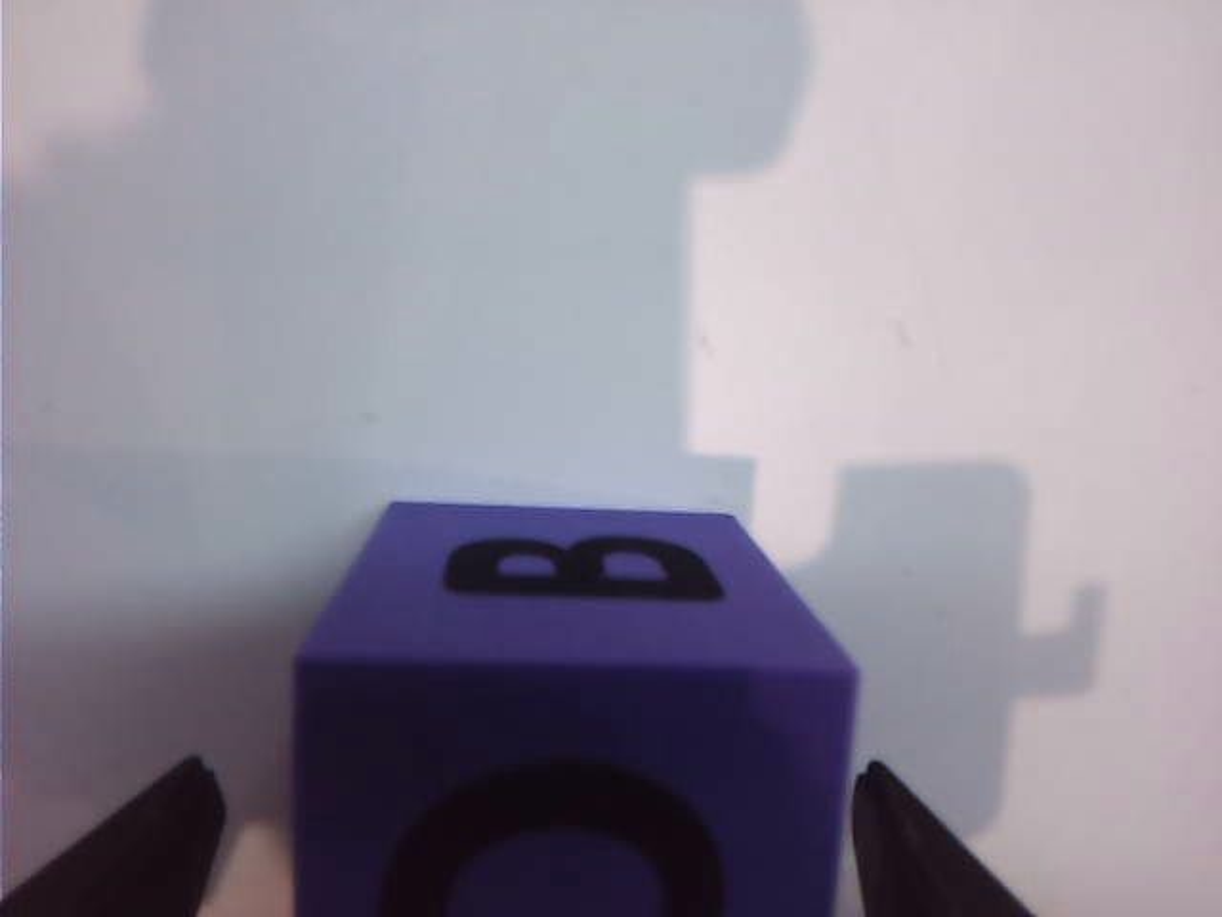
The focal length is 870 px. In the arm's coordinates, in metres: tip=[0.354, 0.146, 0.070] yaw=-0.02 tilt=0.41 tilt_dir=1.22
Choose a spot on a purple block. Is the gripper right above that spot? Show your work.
Purple block: at (575, 709)
Going straight down, the gripper lands at: (540, 793)
Offset right in the image ~ 0.003 m
Offset up in the image ~ 0.017 m
Image right, in the arm's axes = (cos(yaw), sin(yaw)) = (cos(-0.02), sin(-0.02)) = (1.000, -0.020)
Image up, in the arm's axes = (-sin(yaw), cos(yaw)) = (0.020, 1.000)
Move = offset right * image right + offset up * image up = 0.003 * (1.000, -0.020) + 0.017 * (0.020, 1.000) = (0.003, 0.017) m
Target = tip + move = (0.354, 0.146) + (0.003, 0.017) = (0.357, 0.163) m
Length of the move = sqrt(0.003**2 + 0.017**2) = 0.017 m
Lined up (within 0.02 m)? 0.017 < 0.02, so yes
